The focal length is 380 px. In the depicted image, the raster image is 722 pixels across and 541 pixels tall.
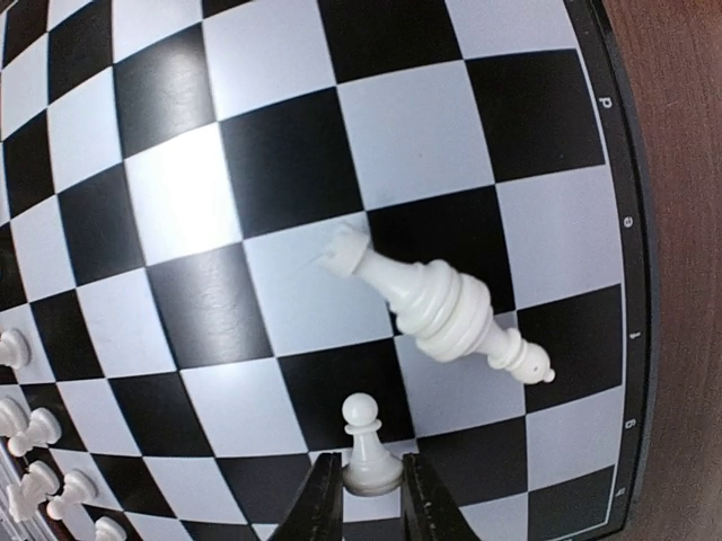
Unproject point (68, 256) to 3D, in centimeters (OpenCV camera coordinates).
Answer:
(-9.6, -0.4, 9.8)

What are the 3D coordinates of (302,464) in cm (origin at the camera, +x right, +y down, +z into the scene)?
(-1.9, 5.9, 10.3)

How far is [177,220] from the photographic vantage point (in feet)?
0.305

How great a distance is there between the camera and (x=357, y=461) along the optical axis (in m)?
0.082

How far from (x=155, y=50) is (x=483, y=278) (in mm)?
110

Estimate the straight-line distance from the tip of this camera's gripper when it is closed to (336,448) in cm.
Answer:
1.4

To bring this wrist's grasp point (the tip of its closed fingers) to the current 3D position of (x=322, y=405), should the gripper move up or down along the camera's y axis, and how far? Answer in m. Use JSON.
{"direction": "up", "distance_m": 0.017}

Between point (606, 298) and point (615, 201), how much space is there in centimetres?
2.6

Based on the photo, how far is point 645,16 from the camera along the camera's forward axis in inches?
3.40

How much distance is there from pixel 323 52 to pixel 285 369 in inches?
3.22

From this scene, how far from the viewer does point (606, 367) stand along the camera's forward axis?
9.2 cm

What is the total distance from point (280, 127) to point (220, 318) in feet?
0.169

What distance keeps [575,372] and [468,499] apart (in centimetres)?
5.2

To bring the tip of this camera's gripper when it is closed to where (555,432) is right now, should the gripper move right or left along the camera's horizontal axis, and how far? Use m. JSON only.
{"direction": "right", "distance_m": 0.054}

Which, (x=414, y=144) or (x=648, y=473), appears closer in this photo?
(x=414, y=144)

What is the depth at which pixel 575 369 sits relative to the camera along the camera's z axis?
9.2 cm

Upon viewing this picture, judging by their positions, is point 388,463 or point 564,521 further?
point 564,521

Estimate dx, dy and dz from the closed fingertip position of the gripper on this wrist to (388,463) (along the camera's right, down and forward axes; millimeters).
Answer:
(3, -9, -10)

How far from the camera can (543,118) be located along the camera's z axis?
0.082 metres

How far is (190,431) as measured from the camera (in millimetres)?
105

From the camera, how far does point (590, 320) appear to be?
90mm

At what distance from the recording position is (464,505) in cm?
10.3

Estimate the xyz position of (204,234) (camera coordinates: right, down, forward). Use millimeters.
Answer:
(-42, -8, 93)

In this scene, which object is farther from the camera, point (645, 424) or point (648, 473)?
point (648, 473)

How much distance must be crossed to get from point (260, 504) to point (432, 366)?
0.251ft
